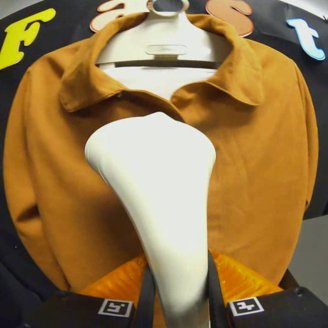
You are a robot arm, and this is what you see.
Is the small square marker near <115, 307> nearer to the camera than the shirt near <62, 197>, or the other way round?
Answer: Looks like the small square marker.
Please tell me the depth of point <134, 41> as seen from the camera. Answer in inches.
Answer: Roughly 7.6 in.
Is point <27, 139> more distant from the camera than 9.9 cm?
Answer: yes
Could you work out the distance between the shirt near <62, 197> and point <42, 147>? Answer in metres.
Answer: Just about 0.067 m.
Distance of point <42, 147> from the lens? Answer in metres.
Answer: Approximately 0.191 m.
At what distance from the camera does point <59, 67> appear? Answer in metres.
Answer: That's 0.193 m.
